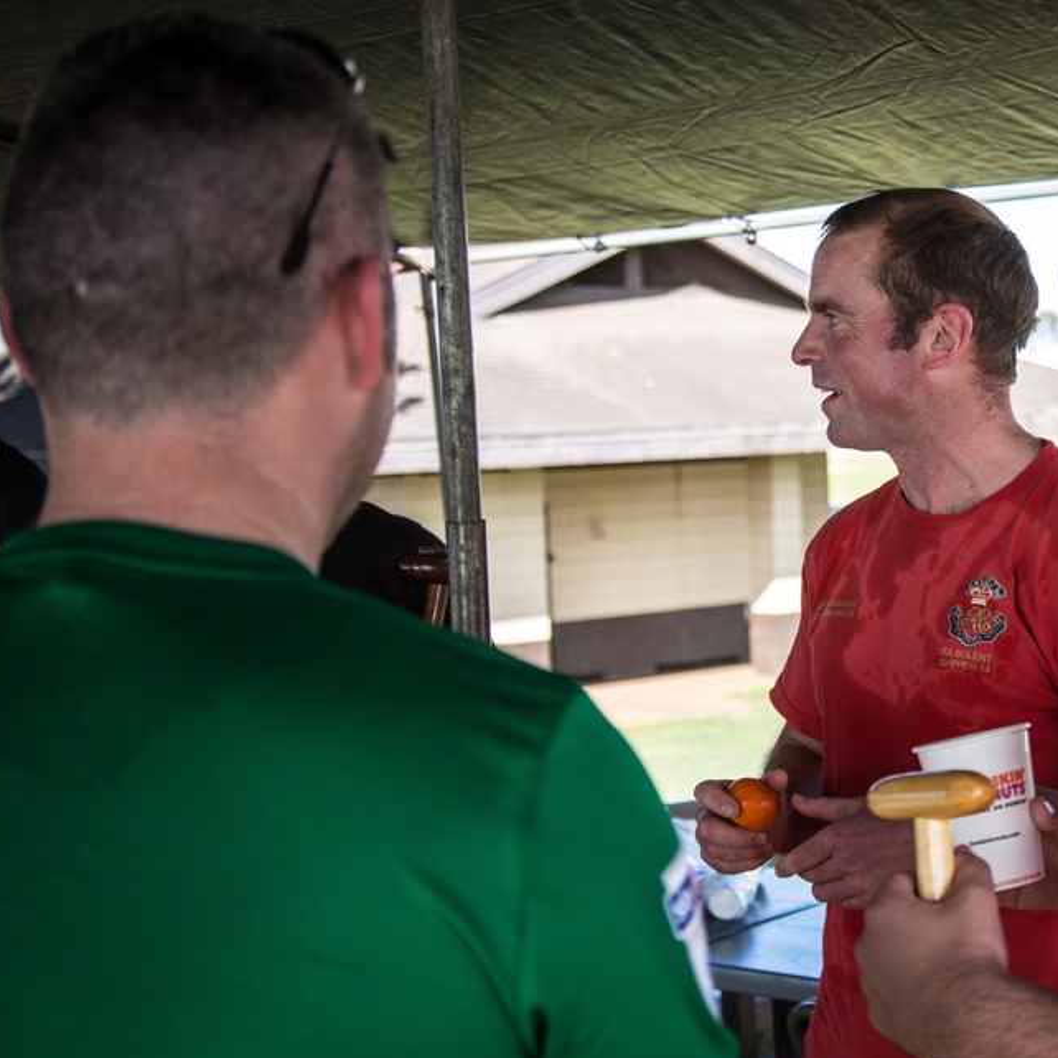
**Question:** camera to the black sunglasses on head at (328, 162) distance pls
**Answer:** Around 1.139 m

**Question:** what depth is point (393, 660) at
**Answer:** Around 1.093 m

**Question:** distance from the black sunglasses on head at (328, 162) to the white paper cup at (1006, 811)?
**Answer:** Around 0.690 m

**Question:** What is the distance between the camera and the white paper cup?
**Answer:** Around 1.566 m

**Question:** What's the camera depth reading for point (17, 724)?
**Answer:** Around 1.099 m

